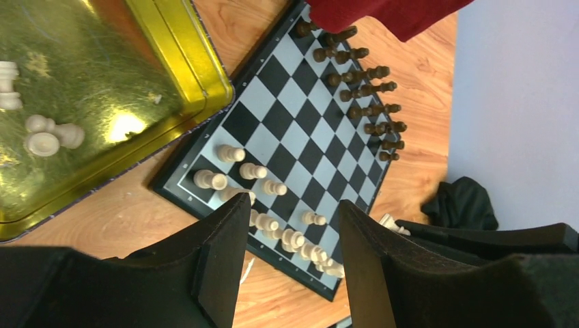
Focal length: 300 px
How far are the pincers' tips from the gold tin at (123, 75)?
Answer: Something like 17 cm.
For the fingertips, which is closer: the red garment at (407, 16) or the small tan pawn at (230, 154)?
Answer: Looks like the small tan pawn.
Does the board at (286, 122) lie on the left-hand or right-hand side of the gripper?
Answer: For the board at (286, 122), it's left.
Give me the range from the camera to the board at (286, 122).
Answer: Depth: 32 cm.
